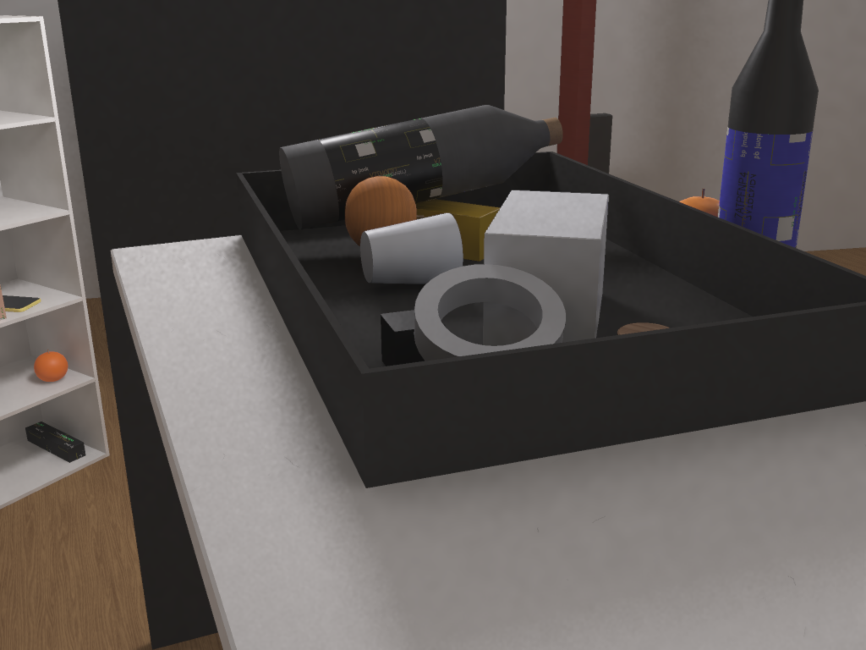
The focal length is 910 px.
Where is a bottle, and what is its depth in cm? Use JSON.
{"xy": [412, 158], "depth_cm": 94.6}
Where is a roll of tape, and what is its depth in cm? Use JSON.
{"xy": [485, 289], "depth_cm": 69.4}
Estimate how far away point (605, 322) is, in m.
0.792
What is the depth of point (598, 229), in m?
0.712
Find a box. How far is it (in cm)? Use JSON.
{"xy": [551, 256], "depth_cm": 70.0}
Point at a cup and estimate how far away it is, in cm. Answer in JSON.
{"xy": [412, 250], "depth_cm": 84.3}
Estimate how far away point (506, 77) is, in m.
3.297
